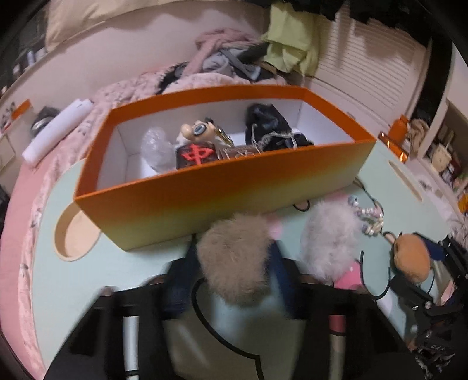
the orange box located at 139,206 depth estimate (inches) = 3.6
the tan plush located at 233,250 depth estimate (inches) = 4.2
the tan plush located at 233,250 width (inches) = 1.6
